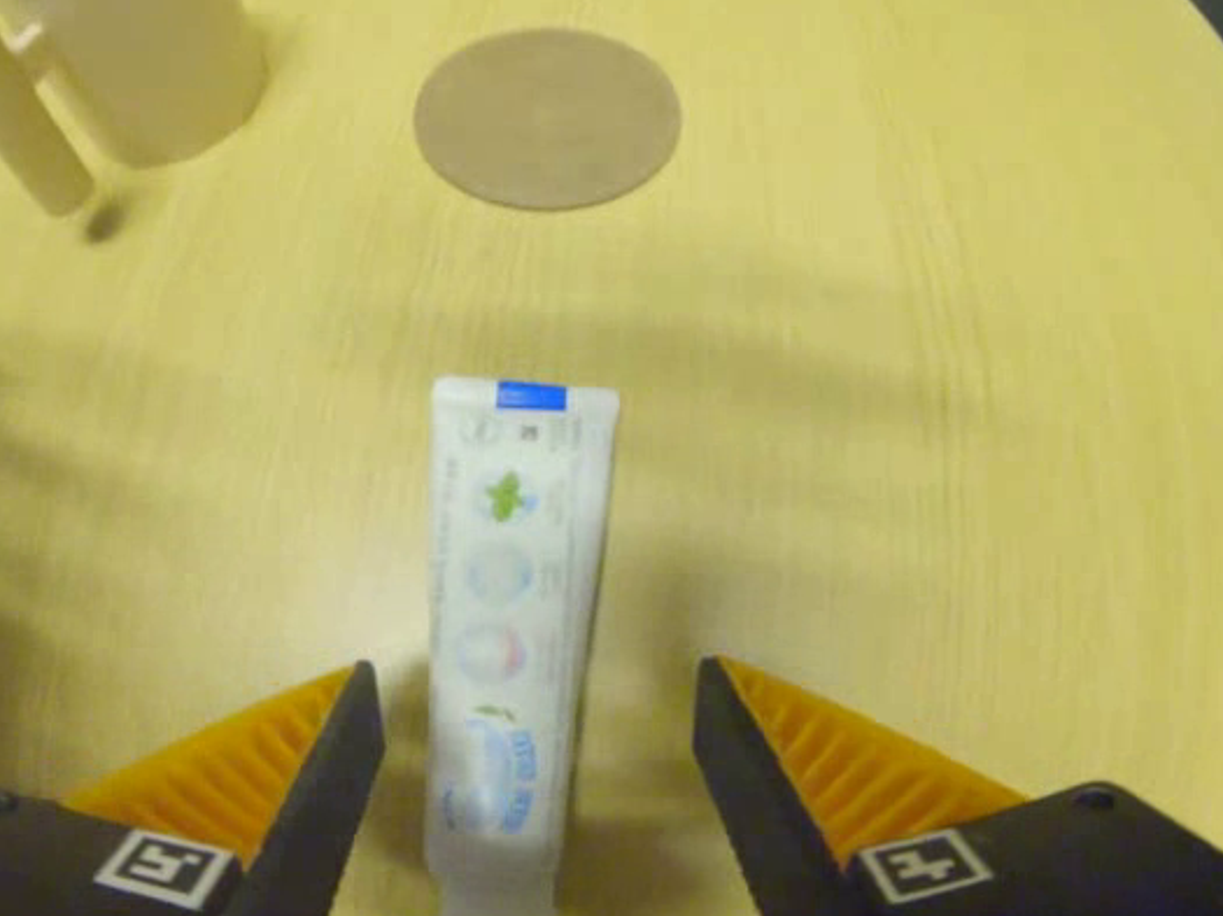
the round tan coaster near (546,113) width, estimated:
0.094 m
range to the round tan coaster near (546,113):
0.256 m
